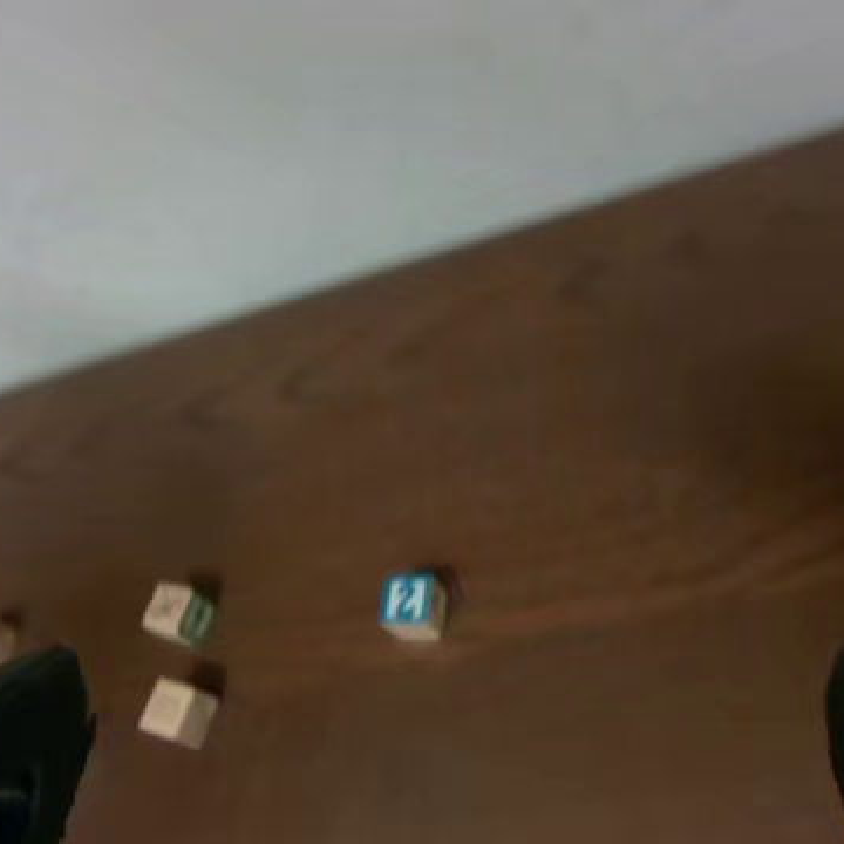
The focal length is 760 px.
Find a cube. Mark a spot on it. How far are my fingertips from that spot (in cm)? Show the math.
Where the fingertips would meet: at (443, 698), depth ≈ 9.5 cm
Cube: at (179, 613), depth ≈ 50.4 cm
Ahead = object depth - fingertip depth = 50.4 - 9.5 = 40.9 cm
Right of the fingertips ≈ -17.6 cm
Down from the fingertips ≈ 9.4 cm
Straight-line distance = √(ahead² + right² + down²) = √(40.9² + (-17.6)² + 9.4²) = 45.5 cm
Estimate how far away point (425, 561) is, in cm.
49.9
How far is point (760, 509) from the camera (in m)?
0.445
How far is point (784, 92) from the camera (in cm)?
58.0
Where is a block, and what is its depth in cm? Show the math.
Location: (179, 706)
Opposite edges: (148, 700), (206, 725)
Apparent size = √((206 - 148)² + (725 - 700)²) = 63 px
True size ≈ 3.9 cm
Distance from the camera = focal length × true size / apparent size = 760 × 3.9 / 63 = 47.0 cm
